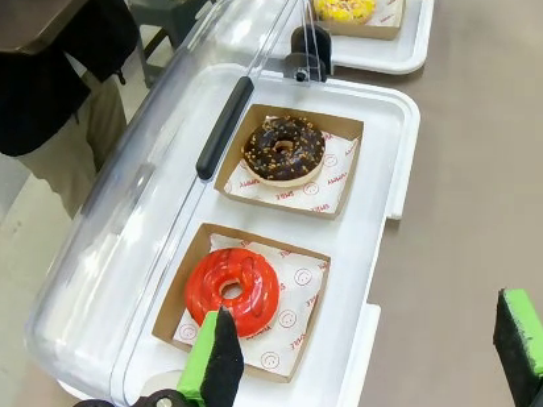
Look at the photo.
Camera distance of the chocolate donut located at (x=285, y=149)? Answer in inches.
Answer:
~21.1 in.
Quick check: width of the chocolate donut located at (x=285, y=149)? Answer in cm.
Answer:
~9.2 cm.
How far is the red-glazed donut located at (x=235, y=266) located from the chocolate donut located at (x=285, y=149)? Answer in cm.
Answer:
~15.1 cm.
